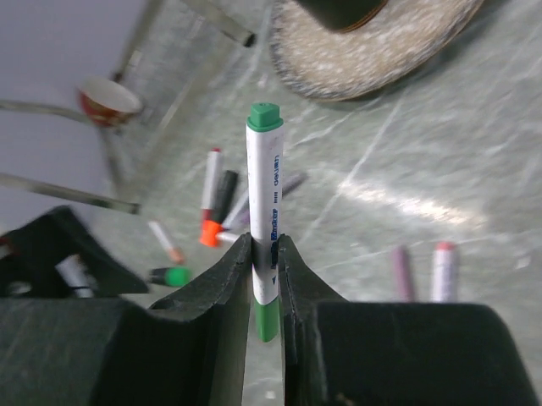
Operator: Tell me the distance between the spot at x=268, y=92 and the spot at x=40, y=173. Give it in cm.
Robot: Roughly 61.1 cm
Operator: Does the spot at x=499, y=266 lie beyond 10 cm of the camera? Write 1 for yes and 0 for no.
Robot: 1
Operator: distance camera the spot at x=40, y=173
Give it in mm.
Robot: Roughly 748 mm
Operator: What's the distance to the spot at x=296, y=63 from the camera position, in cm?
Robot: Roughly 40.1 cm
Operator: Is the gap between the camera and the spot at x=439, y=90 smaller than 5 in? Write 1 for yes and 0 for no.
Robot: 0
